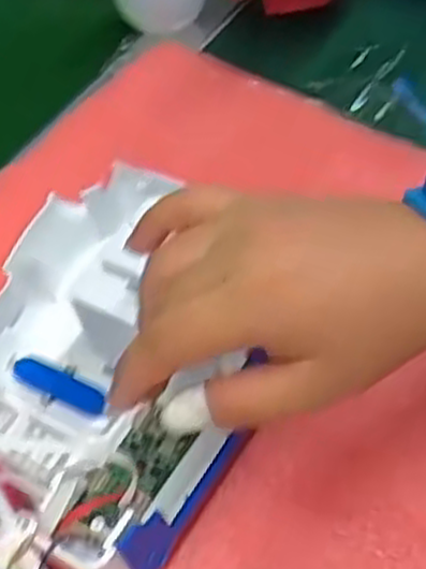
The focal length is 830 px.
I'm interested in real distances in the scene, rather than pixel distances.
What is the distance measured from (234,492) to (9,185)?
0.208m

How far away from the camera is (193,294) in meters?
0.278

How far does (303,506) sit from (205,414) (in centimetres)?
10.4

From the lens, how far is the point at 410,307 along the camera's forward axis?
273 mm

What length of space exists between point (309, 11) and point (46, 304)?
0.831 ft

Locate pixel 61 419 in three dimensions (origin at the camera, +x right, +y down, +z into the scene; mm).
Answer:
(-70, 63, 383)

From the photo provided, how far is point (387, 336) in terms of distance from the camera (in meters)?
0.275

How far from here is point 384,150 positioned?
1.578ft

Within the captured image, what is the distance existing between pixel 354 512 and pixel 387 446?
3.4 centimetres

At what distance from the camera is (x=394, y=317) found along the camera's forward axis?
0.272 metres

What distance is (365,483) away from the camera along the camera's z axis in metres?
0.368

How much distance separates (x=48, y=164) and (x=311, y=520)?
23.8 centimetres

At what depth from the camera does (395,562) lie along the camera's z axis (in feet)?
1.151

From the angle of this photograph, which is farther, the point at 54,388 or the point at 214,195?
the point at 54,388

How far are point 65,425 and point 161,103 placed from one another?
0.646 ft

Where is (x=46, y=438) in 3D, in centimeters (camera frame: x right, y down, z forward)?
(-7.7, 7.2, 38.1)

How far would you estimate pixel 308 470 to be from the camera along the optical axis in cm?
36.9

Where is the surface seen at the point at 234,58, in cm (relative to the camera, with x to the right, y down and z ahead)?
(1.4, -14.3, 55.2)

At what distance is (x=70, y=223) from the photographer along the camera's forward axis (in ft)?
1.442
